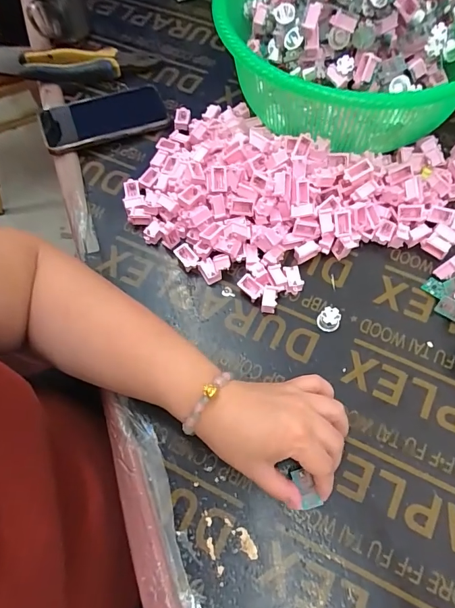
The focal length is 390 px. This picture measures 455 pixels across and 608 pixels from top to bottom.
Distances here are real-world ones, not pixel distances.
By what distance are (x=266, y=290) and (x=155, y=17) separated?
0.493 meters

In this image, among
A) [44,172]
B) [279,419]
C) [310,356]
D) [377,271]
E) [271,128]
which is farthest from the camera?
[44,172]

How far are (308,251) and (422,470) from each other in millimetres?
248

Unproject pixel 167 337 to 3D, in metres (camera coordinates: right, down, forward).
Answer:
(-0.054, 0.032, 0.353)

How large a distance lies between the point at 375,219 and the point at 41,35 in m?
0.537

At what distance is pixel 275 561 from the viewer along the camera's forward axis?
32.2cm

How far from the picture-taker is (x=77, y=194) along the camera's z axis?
0.493 meters

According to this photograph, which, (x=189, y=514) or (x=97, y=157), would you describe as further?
(x=97, y=157)

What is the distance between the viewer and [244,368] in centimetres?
40.1

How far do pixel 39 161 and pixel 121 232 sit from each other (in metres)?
1.240

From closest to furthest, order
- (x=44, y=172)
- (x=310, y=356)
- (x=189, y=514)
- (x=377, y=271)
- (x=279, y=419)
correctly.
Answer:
(x=279, y=419) → (x=189, y=514) → (x=310, y=356) → (x=377, y=271) → (x=44, y=172)

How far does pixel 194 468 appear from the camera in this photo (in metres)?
0.358

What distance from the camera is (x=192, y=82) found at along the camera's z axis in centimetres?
57.5

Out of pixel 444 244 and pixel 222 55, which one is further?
pixel 222 55

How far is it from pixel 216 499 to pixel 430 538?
189 millimetres

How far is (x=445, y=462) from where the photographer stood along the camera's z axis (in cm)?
35.4

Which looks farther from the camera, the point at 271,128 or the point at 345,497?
the point at 271,128

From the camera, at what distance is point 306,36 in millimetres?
446

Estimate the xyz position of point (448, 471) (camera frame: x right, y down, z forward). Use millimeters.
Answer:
(205, 156, 351)

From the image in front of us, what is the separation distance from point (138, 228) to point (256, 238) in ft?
0.485

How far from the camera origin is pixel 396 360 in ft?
1.307

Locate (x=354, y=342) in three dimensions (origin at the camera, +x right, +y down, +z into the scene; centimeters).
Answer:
(13.2, 4.2, 40.7)

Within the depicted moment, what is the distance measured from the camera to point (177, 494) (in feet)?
1.142
